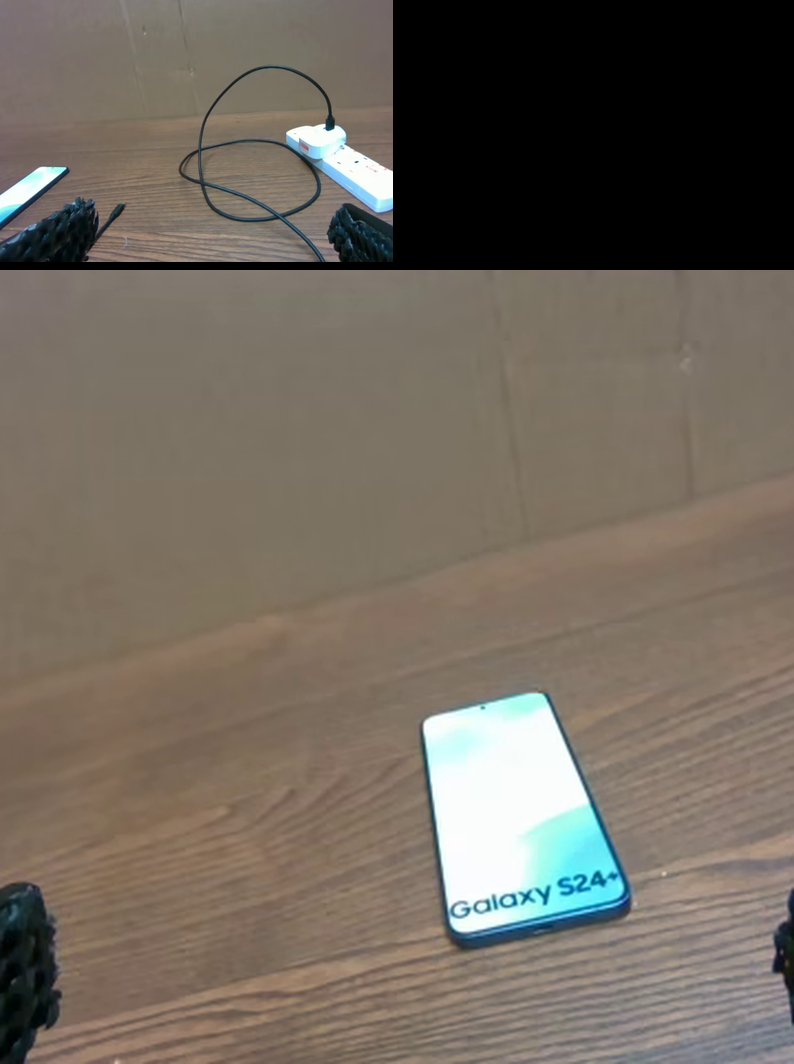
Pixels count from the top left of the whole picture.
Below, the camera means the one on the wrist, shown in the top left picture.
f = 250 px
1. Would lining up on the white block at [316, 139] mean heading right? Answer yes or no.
yes
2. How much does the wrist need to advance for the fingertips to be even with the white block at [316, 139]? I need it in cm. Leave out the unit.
26.5
